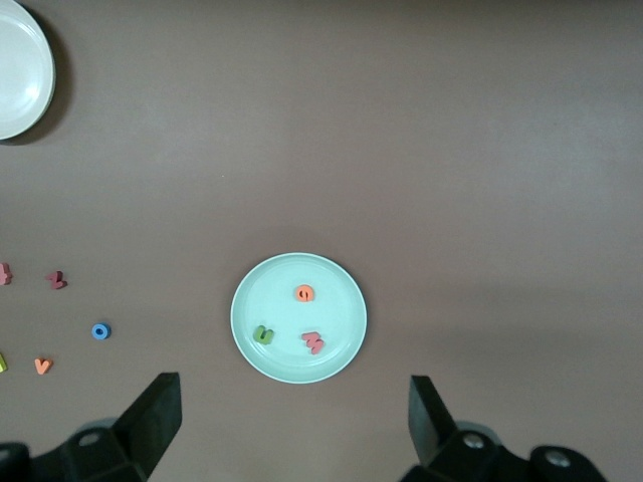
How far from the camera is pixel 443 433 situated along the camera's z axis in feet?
0.37

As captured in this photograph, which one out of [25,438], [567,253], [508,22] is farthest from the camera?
[25,438]

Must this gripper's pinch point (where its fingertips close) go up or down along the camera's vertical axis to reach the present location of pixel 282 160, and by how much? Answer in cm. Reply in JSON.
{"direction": "up", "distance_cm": 17.9}

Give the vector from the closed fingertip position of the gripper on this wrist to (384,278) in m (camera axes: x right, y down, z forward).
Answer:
(0.100, -0.006, 0.414)

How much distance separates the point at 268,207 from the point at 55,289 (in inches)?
14.13

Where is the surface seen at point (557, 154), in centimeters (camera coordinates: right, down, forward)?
(32.9, -12.5, 54.5)

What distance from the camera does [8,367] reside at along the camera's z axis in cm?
62.0

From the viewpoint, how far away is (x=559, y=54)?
1.730 ft

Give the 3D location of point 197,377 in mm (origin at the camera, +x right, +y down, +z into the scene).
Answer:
(-200, 212, 611)

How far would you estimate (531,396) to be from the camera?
1.940ft

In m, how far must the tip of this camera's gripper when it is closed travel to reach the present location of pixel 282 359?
0.45

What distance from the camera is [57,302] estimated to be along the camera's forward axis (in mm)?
603

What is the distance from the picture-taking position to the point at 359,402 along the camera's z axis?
0.60m

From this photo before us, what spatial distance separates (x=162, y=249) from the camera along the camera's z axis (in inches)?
23.05

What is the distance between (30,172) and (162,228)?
215 millimetres

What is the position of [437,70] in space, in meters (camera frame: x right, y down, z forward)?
(0.157, -0.238, 0.536)

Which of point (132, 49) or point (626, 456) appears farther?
point (626, 456)

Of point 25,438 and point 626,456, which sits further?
point 25,438

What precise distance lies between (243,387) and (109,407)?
22.6cm

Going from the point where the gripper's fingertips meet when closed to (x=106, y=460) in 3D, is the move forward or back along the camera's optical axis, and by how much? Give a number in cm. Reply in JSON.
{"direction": "back", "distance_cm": 6.6}

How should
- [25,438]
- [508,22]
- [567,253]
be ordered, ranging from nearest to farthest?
[508,22] < [567,253] < [25,438]

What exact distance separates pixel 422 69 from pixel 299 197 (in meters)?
0.25

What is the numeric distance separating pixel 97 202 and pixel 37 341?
0.25m

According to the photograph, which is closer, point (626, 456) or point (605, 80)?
point (605, 80)

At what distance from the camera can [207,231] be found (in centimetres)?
57.9

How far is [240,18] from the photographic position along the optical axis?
0.54 meters

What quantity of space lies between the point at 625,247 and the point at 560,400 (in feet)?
0.81
